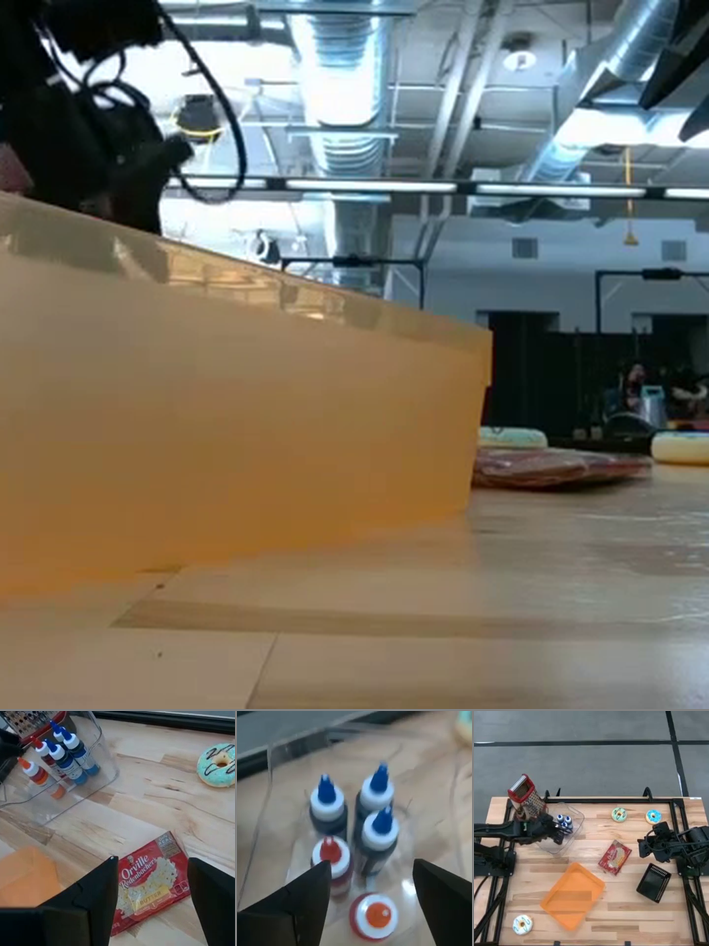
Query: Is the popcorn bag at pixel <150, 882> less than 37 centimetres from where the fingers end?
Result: Yes
